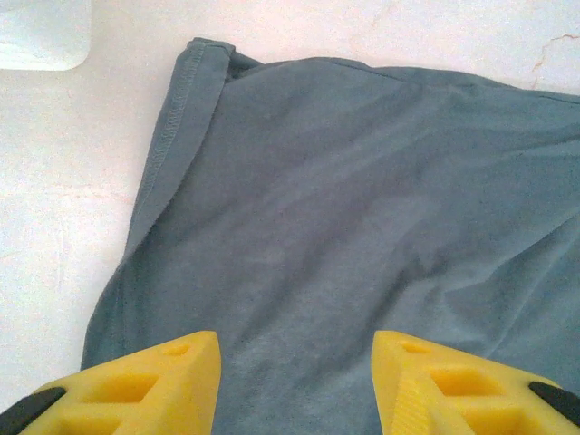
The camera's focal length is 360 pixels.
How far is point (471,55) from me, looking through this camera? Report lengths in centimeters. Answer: 24.6
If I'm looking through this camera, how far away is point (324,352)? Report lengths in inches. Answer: 7.9
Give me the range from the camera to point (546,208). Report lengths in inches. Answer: 9.4
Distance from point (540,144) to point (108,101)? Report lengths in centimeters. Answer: 28.1
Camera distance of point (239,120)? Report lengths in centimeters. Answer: 21.1
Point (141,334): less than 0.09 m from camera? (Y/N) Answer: N
